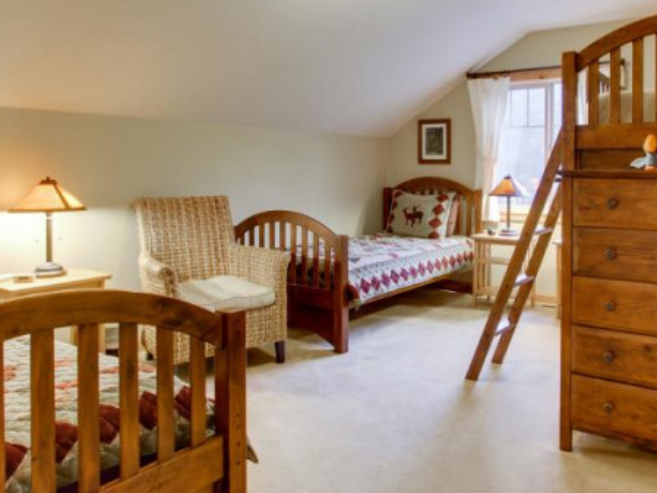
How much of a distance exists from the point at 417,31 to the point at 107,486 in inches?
160

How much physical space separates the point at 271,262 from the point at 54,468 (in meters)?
2.49

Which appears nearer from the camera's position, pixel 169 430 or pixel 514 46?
pixel 169 430

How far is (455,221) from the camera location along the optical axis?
6041 millimetres

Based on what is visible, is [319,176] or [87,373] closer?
[87,373]

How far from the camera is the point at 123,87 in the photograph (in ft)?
13.4

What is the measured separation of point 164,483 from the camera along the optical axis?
5.56ft

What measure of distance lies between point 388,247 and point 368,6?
1783 mm

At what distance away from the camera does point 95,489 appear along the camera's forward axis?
61.1 inches

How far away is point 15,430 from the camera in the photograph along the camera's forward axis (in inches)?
62.7

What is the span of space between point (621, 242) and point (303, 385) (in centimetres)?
182

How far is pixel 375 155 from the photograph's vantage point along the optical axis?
6.48 meters

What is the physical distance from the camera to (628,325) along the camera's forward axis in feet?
7.79

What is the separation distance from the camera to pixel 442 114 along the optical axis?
6.21 metres

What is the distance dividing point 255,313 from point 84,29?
1693 millimetres

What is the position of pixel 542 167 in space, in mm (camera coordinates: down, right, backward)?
(-692, 1871, -5663)

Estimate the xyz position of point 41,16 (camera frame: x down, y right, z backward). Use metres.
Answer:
(-1.08, -1.34, -3.31)

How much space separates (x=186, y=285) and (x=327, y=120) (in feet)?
7.60

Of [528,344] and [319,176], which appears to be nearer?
[528,344]

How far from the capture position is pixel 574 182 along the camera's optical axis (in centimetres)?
247

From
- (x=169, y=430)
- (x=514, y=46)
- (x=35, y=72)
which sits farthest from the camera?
(x=514, y=46)

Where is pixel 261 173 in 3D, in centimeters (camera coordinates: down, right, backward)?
(-57, -51, -527)

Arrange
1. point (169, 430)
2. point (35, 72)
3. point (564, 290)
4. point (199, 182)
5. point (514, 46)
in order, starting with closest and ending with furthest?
point (169, 430) → point (564, 290) → point (35, 72) → point (199, 182) → point (514, 46)
